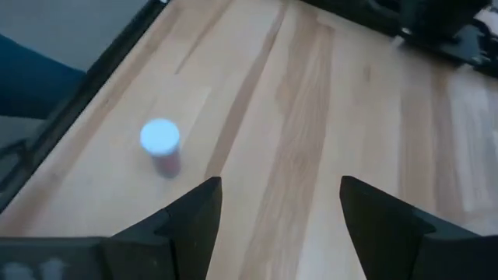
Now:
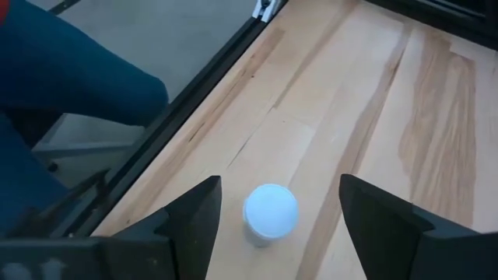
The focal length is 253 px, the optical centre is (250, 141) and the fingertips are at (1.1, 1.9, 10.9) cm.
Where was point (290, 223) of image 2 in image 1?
[174, 138]
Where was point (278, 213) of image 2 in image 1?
[164, 134]
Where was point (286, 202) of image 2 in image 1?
[171, 129]
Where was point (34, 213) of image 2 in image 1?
out of view
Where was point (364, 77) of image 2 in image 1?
[250, 42]
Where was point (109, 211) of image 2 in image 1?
[34, 170]
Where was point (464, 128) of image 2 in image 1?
[323, 78]
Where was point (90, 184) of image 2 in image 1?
[10, 151]
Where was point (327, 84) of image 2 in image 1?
[220, 51]
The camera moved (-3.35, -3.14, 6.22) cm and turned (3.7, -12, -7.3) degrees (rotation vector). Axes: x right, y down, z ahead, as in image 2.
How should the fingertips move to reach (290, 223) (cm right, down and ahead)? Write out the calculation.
In image 1: (174, 138)
Lens distortion: small
With the camera's turn undone = (174, 138) rotated by (-3.7, 12, 7.3) degrees = (229, 148)
Disparity in y = 148 − 223 = -75 px
Pixels from centre = 148 − 141 = 7 px
Depth = (focal length × move down − pixels from centre × move ahead) / disparity = (253 × (-3.14) − 7 × 6.22) / (-75) = (-794.42 − 43.54) / (-75) = -837.96 / (-75) = 11.2 cm
Right of the camera = (x − centre x) × depth / focal length = (290 − 250) × 11.2 / 253 = 1.8 cm
Down from the camera = (y − centre y) × depth / focal length = (223 − 141) × 11.2 / 253 = 3.6 cm
Offset = (right, down, depth) − fingertips = (1.8, 3.6, 11.2) − (1.1, 1.9, 10.9) = (0.7, 1.7, 0.3) cm
Is that point where the fingertips would close? maybe
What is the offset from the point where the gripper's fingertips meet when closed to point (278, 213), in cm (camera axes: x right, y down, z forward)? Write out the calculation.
In image 1: (164, 134)
Lens distortion: small
With the camera's turn undone = (164, 134) rotated by (-3.7, 12, 7.3) degrees = (220, 143)
Disparity in y = 143 − 213 = -70 px
Pixels from centre = 143 − 141 = 2 px
Depth = (focal length × move down − pixels from centre × move ahead) / disparity = (253 × (-3.14) − 2 × 6.22) / (-70) = (-794.42 − 12.44) / (-70) = -806.86 / (-70) = 11.5 cm
Right of the camera = (x − centre x) × depth / focal length = (278 − 250) × 11.5 / 253 = 1.3 cm
Down from the camera = (y − centre y) × depth / focal length = (213 − 141) × 11.5 / 253 = 3.3 cm
Offset = (right, down, depth) − fingertips = (1.3, 3.3, 11.5) − (1.1, 1.9, 10.9) = (0.2, 1.4, 0.6) cm
Is that point where the fingertips would close? maybe
